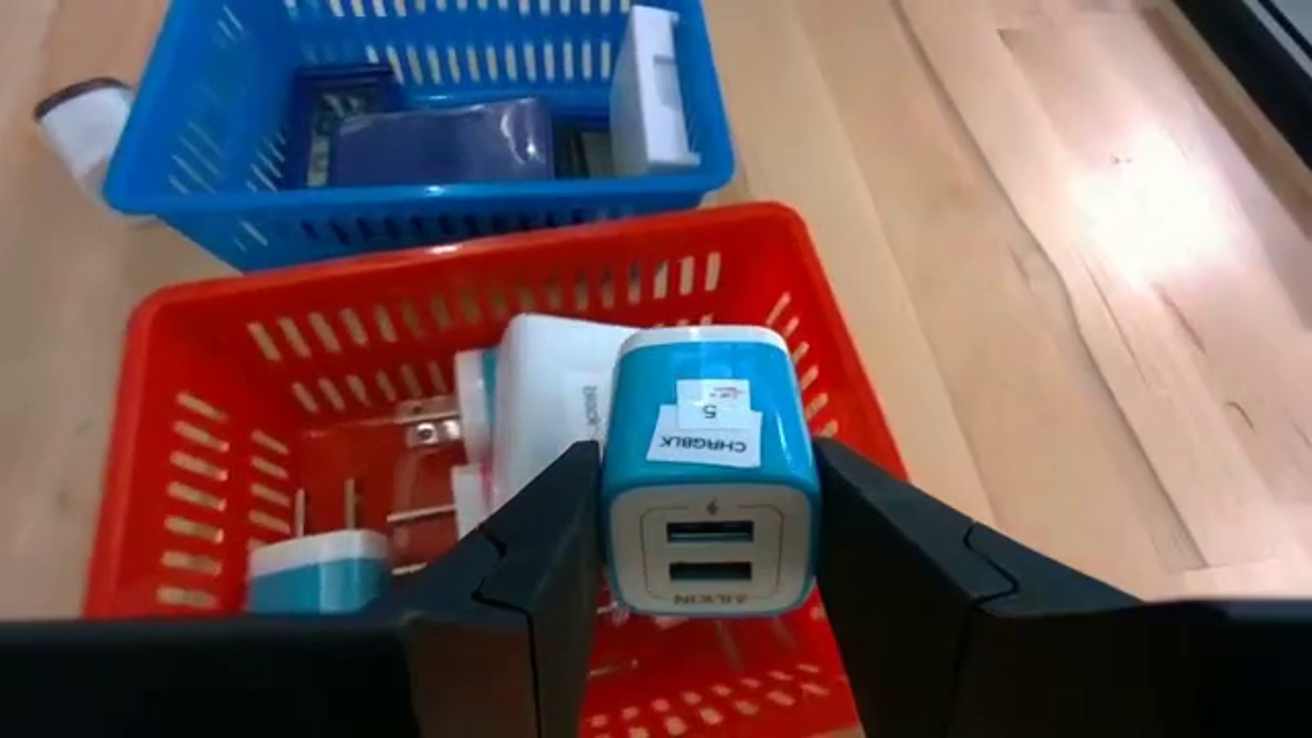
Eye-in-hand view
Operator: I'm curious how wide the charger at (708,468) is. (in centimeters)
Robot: 2.8cm
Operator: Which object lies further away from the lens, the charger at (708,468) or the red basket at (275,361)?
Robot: The red basket is further away.
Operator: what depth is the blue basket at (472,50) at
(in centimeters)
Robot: Around 23.9cm.
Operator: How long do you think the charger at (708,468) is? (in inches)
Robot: I'd say 1.7in.
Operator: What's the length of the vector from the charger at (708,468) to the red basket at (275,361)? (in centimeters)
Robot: Approximately 13.1cm.
